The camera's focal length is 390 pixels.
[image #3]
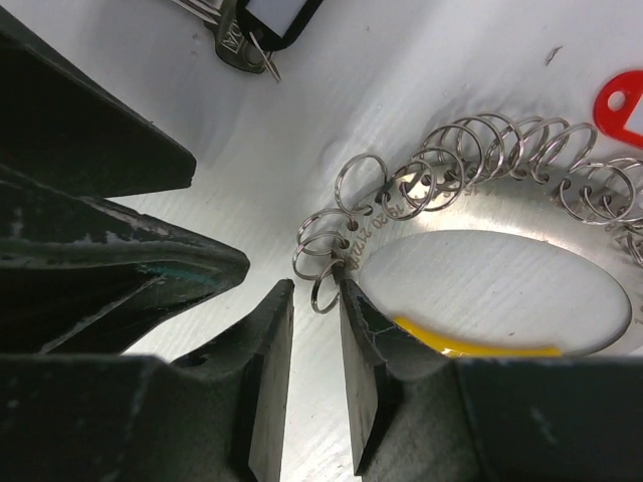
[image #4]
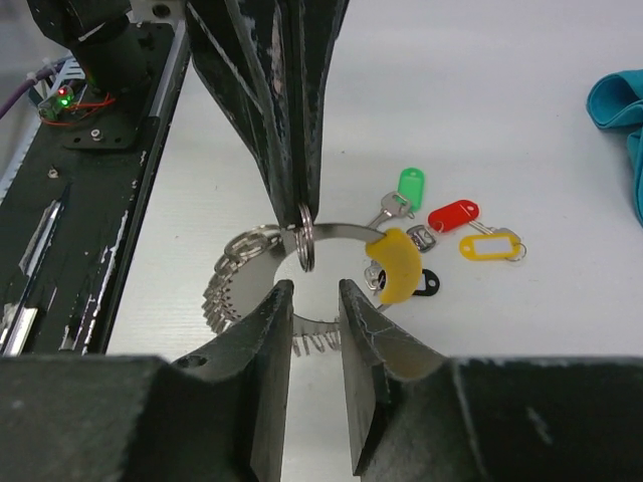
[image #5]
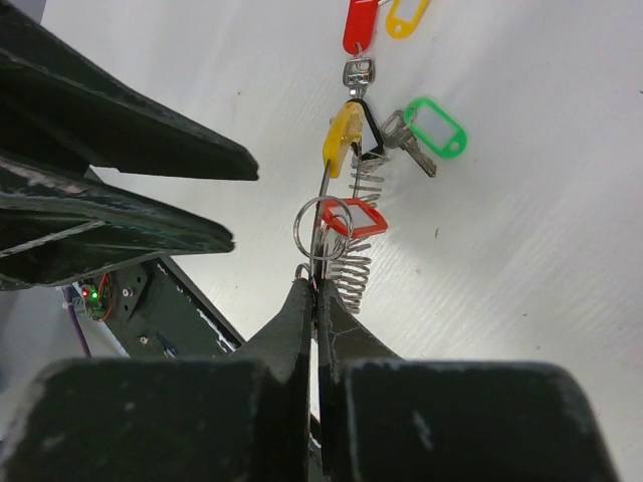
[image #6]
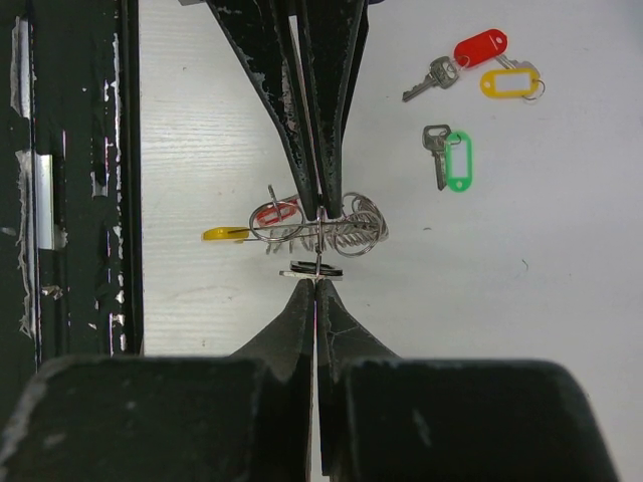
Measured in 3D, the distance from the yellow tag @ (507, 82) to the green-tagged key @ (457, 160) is 7.8 cm.
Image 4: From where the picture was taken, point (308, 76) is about 10.8 cm away.
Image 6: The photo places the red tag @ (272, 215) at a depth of 30.0 cm.
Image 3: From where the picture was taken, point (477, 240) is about 14.9 cm away.
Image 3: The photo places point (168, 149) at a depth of 12.5 cm.
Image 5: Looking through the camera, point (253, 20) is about 32.6 cm away.
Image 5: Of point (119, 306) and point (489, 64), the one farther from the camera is point (119, 306).
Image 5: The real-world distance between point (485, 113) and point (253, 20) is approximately 20.8 cm.
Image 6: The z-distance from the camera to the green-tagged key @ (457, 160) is 31.6 cm.
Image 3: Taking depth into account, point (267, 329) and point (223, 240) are 7.2 cm apart.
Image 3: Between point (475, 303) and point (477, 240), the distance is 2.7 cm.
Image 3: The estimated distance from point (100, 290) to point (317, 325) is 10.0 cm.
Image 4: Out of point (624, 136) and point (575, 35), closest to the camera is point (624, 136).
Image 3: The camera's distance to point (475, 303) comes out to 15.9 cm.
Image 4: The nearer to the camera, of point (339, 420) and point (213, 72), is point (213, 72).
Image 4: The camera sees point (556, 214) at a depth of 33.6 cm.
